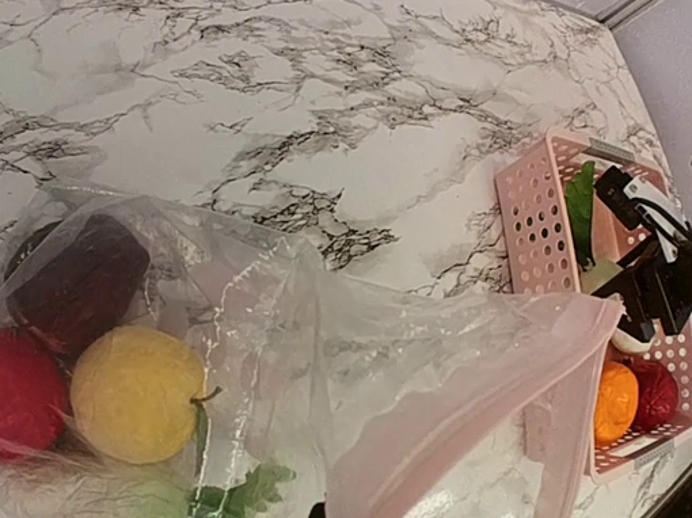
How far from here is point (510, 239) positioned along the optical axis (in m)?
0.393

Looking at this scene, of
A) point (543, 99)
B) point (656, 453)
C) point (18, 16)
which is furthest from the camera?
point (543, 99)

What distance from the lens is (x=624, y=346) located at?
14.33 inches

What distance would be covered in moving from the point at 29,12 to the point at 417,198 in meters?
0.370

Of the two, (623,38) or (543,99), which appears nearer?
(543,99)

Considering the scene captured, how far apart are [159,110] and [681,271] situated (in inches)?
16.81

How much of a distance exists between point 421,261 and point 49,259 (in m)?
0.273

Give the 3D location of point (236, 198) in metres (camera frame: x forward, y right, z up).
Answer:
(0.316, -0.077, 0.043)

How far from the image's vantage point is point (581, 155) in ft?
1.289

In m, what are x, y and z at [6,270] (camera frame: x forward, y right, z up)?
(0.241, -0.220, -0.005)

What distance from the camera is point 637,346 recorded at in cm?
35.3

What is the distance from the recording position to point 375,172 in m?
0.366

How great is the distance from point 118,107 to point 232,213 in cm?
12.0

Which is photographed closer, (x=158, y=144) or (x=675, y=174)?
(x=158, y=144)

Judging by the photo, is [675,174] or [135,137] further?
[675,174]

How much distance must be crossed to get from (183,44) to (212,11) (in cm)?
4.6

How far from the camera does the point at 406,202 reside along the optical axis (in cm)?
37.1

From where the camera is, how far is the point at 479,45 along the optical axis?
18.39 inches

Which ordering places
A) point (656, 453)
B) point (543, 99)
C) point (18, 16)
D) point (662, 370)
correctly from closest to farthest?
point (18, 16)
point (656, 453)
point (662, 370)
point (543, 99)

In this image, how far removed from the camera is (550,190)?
347 millimetres

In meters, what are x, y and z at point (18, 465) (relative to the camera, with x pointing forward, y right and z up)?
(0.198, -0.189, -0.117)

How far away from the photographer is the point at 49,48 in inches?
11.15

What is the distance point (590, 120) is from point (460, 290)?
0.345 m
